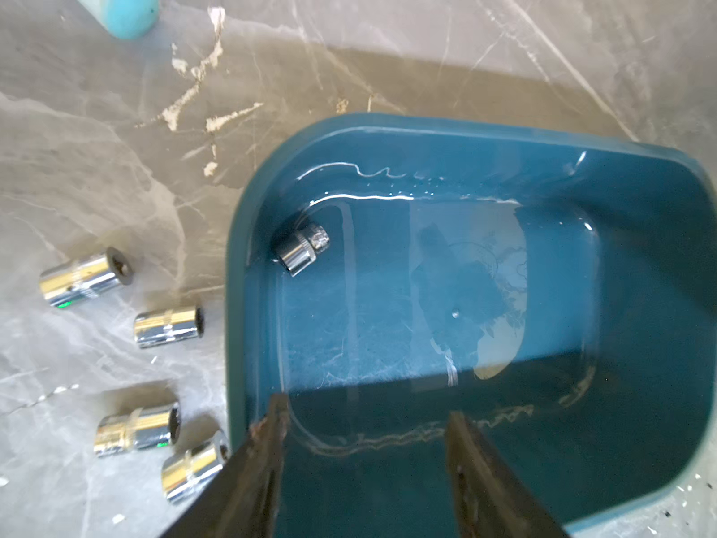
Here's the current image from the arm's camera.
Input: I need to know which is nearer the camera, pixel [6, 293] or pixel [643, 396].
Output: pixel [6, 293]
Input: Is pixel [551, 82] nearer the camera than pixel [270, 338] is? Return a boolean.
Output: false
Input: In three-dimensional space, how far apart are pixel [6, 293] and pixel [178, 107], in mm?
Output: 105 mm
Input: How far into the scene is pixel [178, 107], counting from the camera, in mm?
Output: 140 mm
Input: So how far away from us is pixel [95, 344] in this picture, in mm?
Output: 140 mm
Input: How far is it from pixel [643, 396] over to pixel [551, 82], in mm?
Output: 196 mm
Input: Depth estimate for pixel [296, 66], please. Give it in mm.
Output: 153 mm
